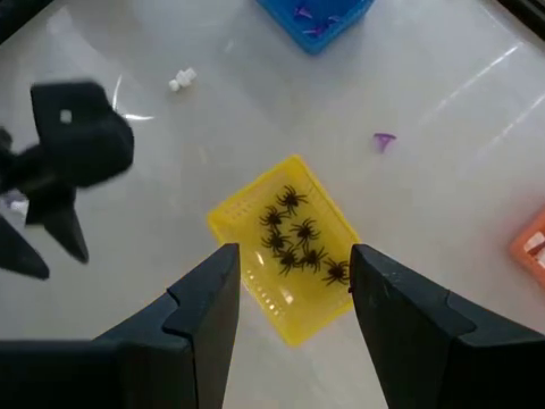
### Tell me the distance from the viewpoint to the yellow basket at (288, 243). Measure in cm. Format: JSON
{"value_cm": 40.7}

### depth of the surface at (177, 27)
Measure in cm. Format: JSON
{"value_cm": 46.3}

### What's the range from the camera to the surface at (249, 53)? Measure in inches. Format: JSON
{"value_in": 17.7}

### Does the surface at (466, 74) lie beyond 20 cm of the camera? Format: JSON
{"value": true}

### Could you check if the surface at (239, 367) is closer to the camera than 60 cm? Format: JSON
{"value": true}

